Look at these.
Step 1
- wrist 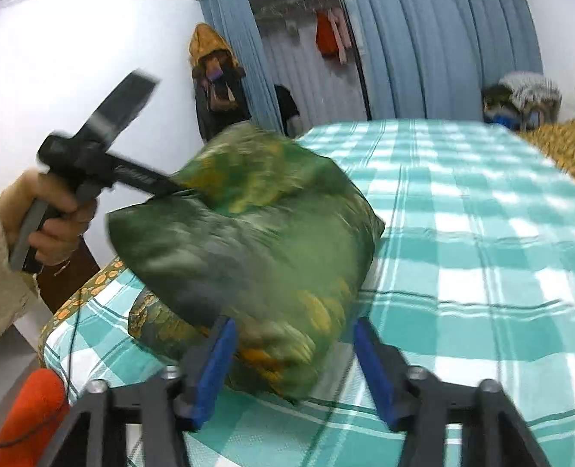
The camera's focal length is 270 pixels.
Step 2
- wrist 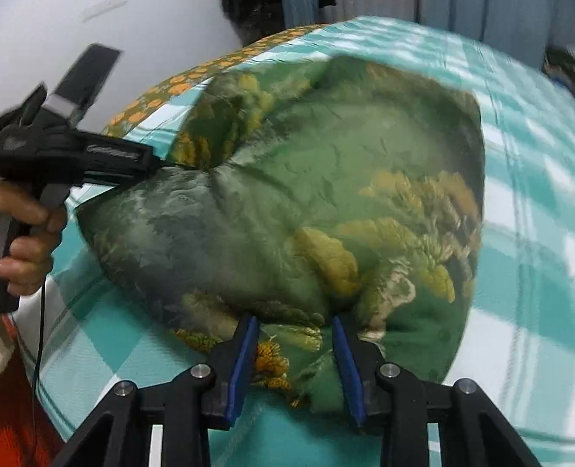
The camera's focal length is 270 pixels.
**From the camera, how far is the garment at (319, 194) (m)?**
0.125 metres

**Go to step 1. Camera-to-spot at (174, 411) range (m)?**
0.059 metres

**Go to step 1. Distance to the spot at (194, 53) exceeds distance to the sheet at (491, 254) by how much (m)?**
1.594 metres

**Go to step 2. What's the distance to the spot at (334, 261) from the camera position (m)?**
0.110 metres

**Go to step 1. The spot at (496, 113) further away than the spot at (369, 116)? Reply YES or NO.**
NO

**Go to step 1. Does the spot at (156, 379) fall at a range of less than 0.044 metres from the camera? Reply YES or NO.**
NO

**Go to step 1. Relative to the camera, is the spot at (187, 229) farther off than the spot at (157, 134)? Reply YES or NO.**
NO

